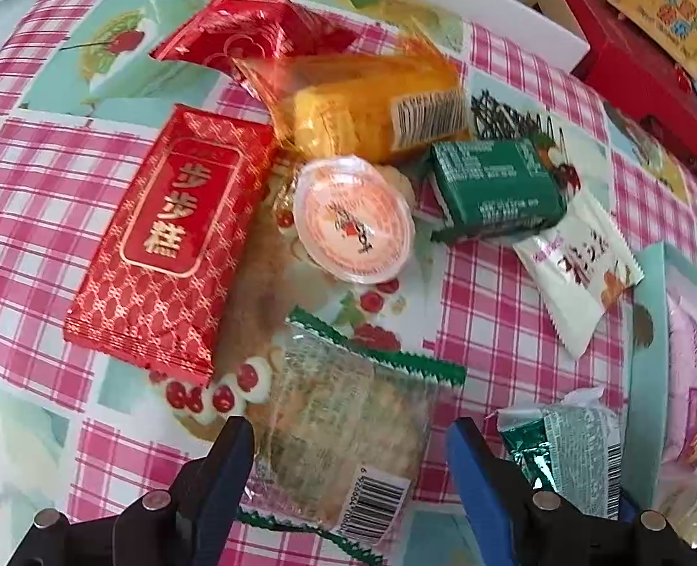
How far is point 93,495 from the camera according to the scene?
0.103m

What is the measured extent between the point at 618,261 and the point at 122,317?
24.1cm

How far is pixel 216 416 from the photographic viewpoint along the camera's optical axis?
0.126m

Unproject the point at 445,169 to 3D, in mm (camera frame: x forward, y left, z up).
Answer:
(156, -40, 48)

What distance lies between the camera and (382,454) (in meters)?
0.122

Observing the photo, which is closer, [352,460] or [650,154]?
[352,460]

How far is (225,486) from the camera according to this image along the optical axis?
80 millimetres

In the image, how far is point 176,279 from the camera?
12.9cm

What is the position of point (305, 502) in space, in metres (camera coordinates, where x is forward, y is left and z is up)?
(0.110, 0.014, -0.069)

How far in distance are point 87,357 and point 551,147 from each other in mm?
273

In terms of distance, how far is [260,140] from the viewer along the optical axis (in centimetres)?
15.6

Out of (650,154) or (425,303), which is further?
(650,154)

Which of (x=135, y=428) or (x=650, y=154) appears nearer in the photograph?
(x=135, y=428)

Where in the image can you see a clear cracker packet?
[343,435]

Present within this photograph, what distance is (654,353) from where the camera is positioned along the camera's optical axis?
16.2 centimetres

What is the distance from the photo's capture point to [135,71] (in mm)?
167

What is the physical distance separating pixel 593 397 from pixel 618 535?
4.03 inches

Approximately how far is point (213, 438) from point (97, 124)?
0.526 feet
